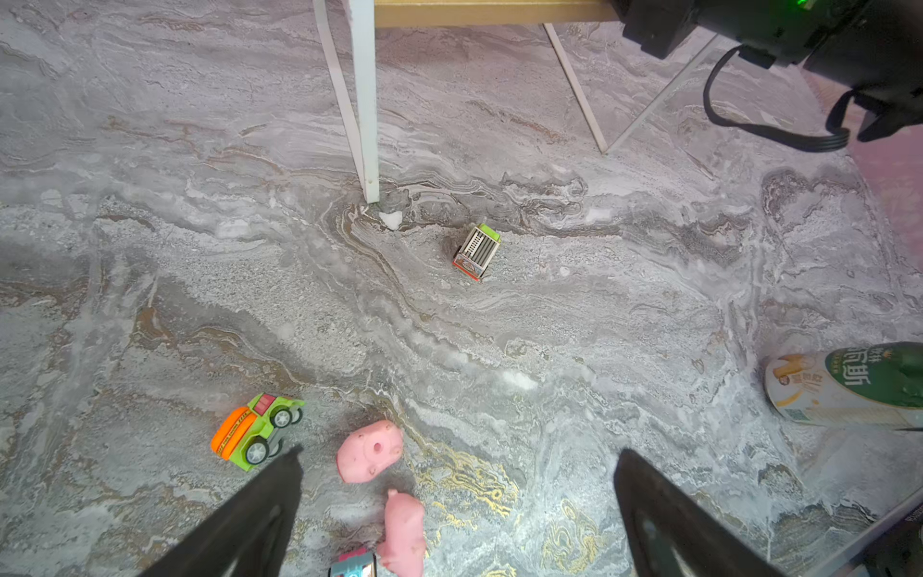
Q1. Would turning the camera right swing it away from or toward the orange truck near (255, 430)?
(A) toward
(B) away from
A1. (B)

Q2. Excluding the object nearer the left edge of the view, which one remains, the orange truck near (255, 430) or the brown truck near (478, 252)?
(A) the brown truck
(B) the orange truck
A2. (A)

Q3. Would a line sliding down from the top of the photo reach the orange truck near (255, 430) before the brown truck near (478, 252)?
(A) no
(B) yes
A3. (A)

